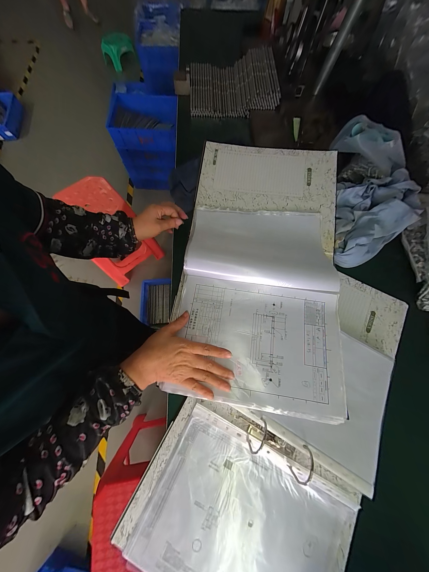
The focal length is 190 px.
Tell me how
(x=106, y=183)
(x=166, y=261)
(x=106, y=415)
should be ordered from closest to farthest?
(x=106, y=415), (x=106, y=183), (x=166, y=261)

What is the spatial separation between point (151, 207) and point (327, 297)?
0.39m

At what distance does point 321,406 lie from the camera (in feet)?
1.00

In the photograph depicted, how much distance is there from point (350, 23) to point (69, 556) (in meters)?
2.09

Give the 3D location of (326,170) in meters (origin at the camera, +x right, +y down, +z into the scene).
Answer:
(0.287, -0.296, 0.477)

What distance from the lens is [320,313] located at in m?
0.36

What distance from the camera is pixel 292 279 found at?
369mm

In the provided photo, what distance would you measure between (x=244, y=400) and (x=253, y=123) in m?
0.79

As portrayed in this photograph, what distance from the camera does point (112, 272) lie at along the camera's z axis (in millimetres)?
983

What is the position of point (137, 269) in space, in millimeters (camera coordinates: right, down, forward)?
(-513, -110, 1237)

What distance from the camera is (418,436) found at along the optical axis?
1.267ft

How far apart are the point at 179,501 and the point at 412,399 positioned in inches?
20.51

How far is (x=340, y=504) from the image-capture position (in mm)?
309

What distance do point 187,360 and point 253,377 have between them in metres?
0.12

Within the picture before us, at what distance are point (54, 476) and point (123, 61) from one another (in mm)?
2932

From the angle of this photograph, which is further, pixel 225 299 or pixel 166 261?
pixel 166 261

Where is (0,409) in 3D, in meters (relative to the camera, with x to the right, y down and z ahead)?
(-0.179, 0.104, 0.156)

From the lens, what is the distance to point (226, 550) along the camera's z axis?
295 millimetres

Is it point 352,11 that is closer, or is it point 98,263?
point 352,11

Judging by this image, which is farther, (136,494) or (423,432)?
(423,432)

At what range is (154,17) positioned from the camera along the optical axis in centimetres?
129.1

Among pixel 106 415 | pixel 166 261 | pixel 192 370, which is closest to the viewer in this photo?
pixel 106 415

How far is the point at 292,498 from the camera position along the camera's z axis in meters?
0.32
